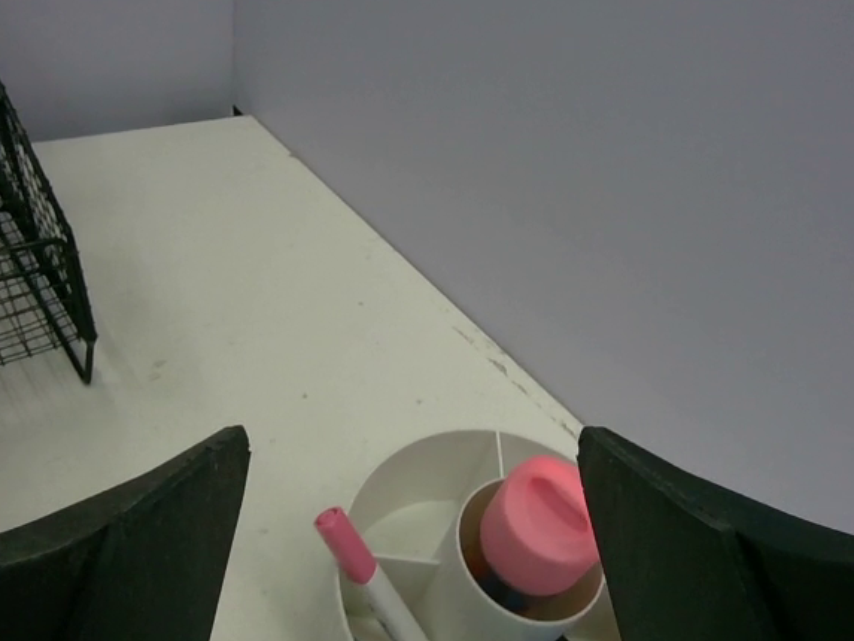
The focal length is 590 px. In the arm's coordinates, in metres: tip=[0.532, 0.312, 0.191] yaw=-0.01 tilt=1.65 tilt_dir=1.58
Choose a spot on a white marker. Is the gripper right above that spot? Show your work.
White marker: at (388, 622)
Where the gripper would land: (343, 620)
Offset right in the image ≈ 0.019 m
Offset up in the image ≈ 0.002 m
Image right, in the arm's axes = (cos(yaw), sin(yaw)) = (cos(-0.01), sin(-0.01)) = (1.000, -0.010)
Image up, in the arm's axes = (-sin(yaw), cos(yaw)) = (0.010, 1.000)
Move = offset right × image right + offset up × image up = 0.019 × (1.000, -0.010) + 0.002 × (0.010, 1.000) = (0.019, 0.002) m
New position = tip + move = (0.532, 0.312) + (0.019, 0.002) = (0.551, 0.314) m
Distance to move = √(0.019² + 0.002²) = 0.019 m
Lined up (within 0.02 m)? 0.019 < 0.02, so yes
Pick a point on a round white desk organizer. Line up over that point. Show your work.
Round white desk organizer: at (416, 470)
Where the gripper would land: (343, 620)
Offset right in the image ≈ 0.031 m
Offset up in the image ≈ 0.078 m
Image right, in the arm's axes = (cos(yaw), sin(yaw)) = (cos(-0.01), sin(-0.01)) = (1.000, -0.010)
Image up, in the arm's axes = (-sin(yaw), cos(yaw)) = (0.010, 1.000)
Move = offset right × image right + offset up × image up = 0.031 × (1.000, -0.010) + 0.078 × (0.010, 1.000) = (0.032, 0.078) m
New position = tip + move = (0.532, 0.312) + (0.032, 0.078) = (0.564, 0.390) m
Distance to move = √(0.032² + 0.078²) = 0.084 m
Lined up before moving (within 0.02 m)? 0.084 ≥ 0.02, so no
